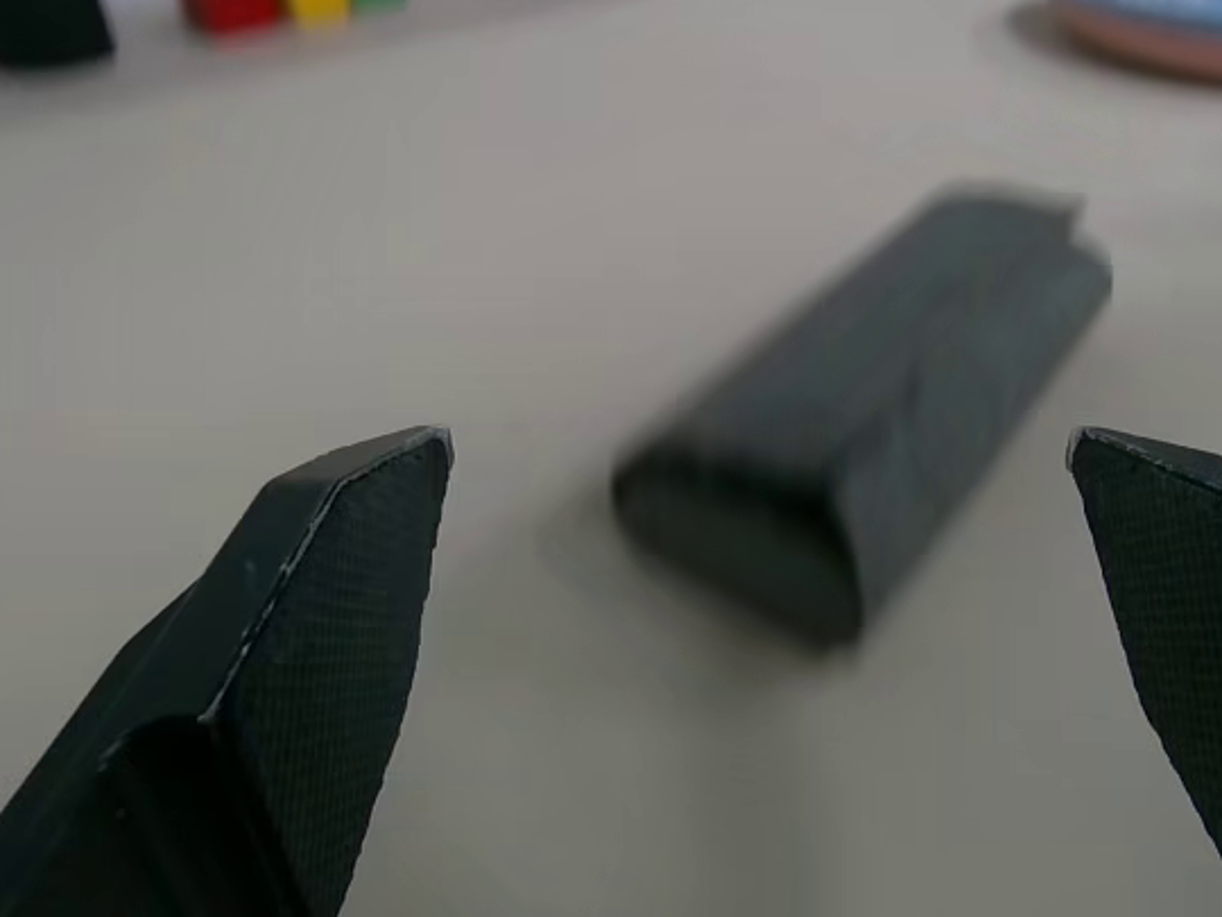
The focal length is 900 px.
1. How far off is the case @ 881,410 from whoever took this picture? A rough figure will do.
The depth of the case @ 881,410 is 18 centimetres.
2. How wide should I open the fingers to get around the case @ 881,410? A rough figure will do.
The width of the case @ 881,410 is 6 centimetres.
